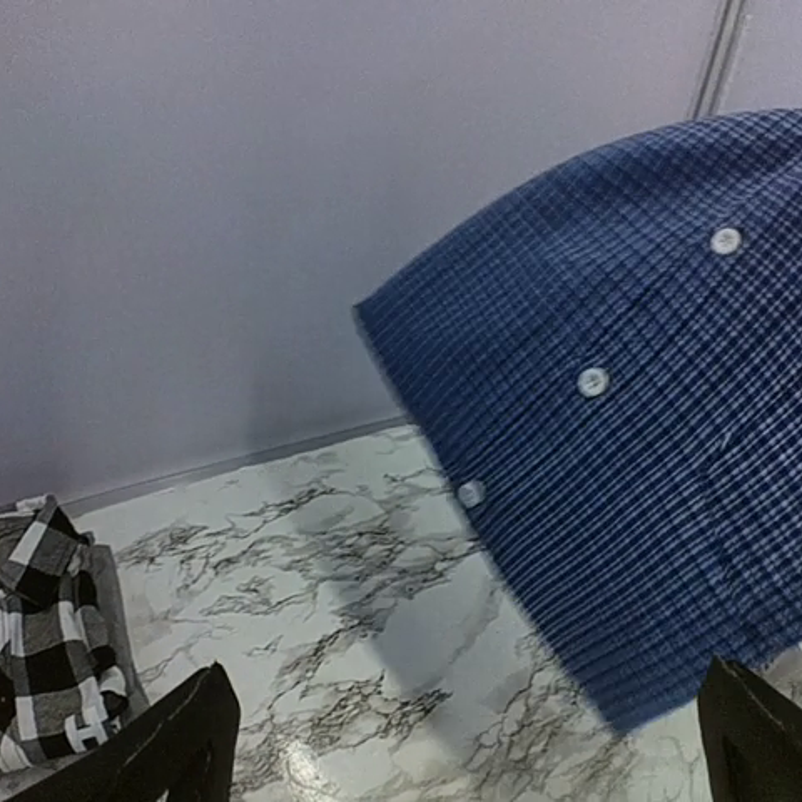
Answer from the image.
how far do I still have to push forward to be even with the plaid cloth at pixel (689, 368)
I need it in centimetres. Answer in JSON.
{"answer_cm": 13.1}
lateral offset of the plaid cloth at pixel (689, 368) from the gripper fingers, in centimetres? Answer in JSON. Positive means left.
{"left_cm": -8.5}
